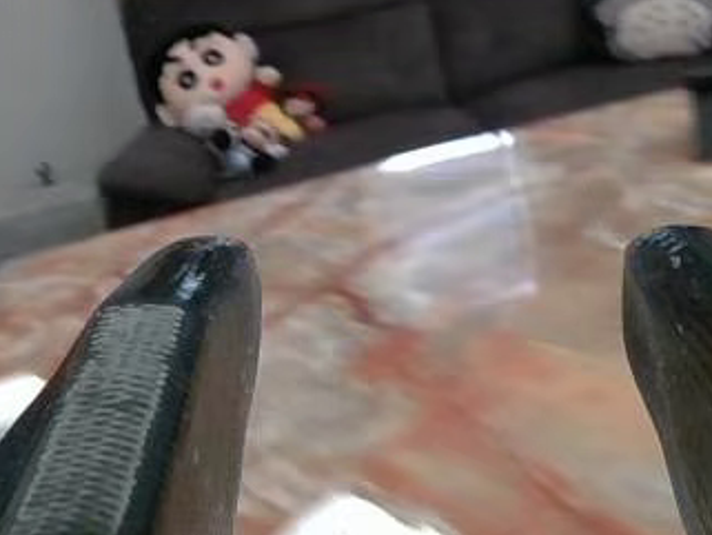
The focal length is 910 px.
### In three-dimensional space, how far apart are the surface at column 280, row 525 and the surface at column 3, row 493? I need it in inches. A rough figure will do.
15 inches

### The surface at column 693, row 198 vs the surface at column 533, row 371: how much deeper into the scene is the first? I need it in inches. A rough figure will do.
6 inches

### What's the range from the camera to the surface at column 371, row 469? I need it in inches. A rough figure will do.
18 inches

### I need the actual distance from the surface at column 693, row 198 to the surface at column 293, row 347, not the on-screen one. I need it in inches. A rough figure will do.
12 inches

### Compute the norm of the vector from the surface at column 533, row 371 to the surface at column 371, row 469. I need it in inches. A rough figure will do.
4 inches

